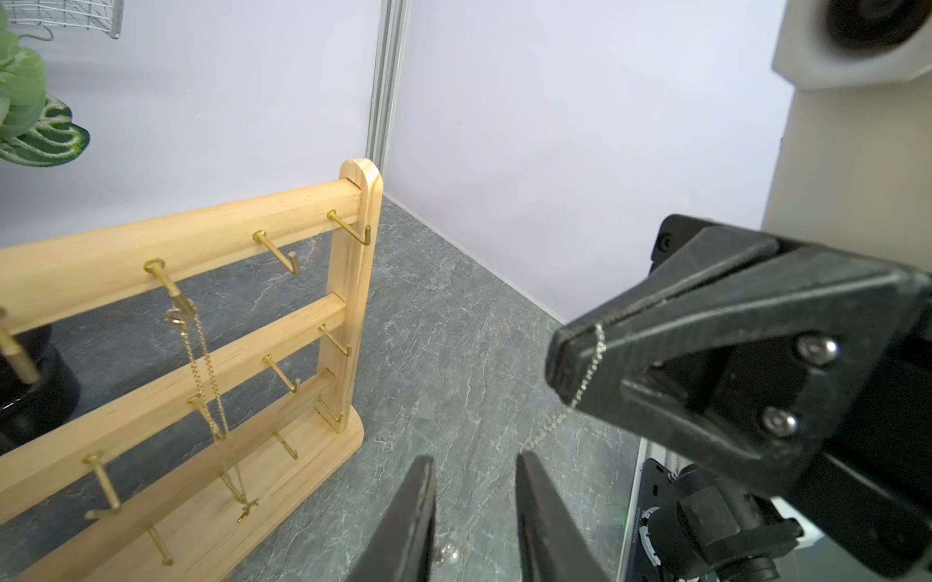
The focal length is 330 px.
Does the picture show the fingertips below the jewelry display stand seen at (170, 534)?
No.
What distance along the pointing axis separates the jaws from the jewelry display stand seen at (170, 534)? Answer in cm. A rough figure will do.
It's 8 cm.
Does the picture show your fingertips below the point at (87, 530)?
No.
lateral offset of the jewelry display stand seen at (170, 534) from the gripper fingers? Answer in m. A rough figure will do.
0.24 m to the left to line up with the jewelry display stand seen at (170, 534).
